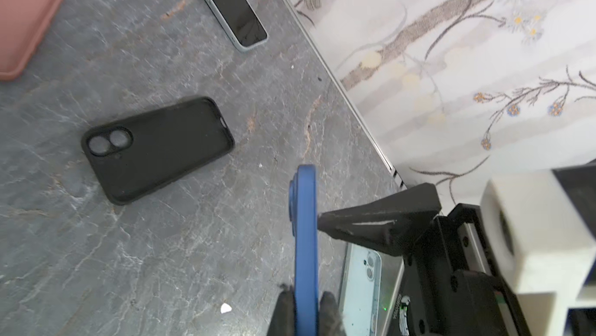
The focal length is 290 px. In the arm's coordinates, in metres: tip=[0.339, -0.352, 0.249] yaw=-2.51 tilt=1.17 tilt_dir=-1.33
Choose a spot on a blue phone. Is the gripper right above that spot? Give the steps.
Blue phone: pixel (305, 264)
Going straight down, the gripper lands at: (114, 323)
Offset right in the image ≈ -0.006 m (measured parallel to the ground, though from here the point appears right of the landing spot)
Offset up in the image ≈ 0.011 m
Image right, in the arm's axes = (cos(yaw), sin(yaw)) = (cos(-2.51), sin(-2.51)) = (-0.807, -0.590)
Image up, in the arm's axes = (-sin(yaw), cos(yaw)) = (0.590, -0.807)
Move = offset right * image right + offset up * image up = -0.006 * (-0.807, -0.590) + 0.011 * (0.590, -0.807) = (0.011, -0.005) m
Target = tip + move = (0.339, -0.352) + (0.011, -0.005) = (0.350, -0.357) m
Distance to move = sqrt(0.011^2 + (-0.005)^2) = 0.012 m
Lined up (within 0.02 m)? 0.012 < 0.02, so yes
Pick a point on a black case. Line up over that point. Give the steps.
Black case: pixel (160, 146)
Going straight down, the gripper lands at: (114, 323)
Offset right in the image ≈ -0.004 m
Offset up in the image ≈ 0.153 m
Image right, in the arm's axes = (cos(yaw), sin(yaw)) = (cos(-2.51), sin(-2.51)) = (-0.807, -0.590)
Image up, in the arm's axes = (-sin(yaw), cos(yaw)) = (0.590, -0.807)
Move = offset right * image right + offset up * image up = -0.004 * (-0.807, -0.590) + 0.153 * (0.590, -0.807) = (0.093, -0.121) m
Target = tip + move = (0.339, -0.352) + (0.093, -0.121) = (0.432, -0.473) m
Distance to move = sqrt(0.093^2 + (-0.121)^2) = 0.153 m
Lined up to begin with (within 0.02 m)? 0.153 >= 0.02, so no
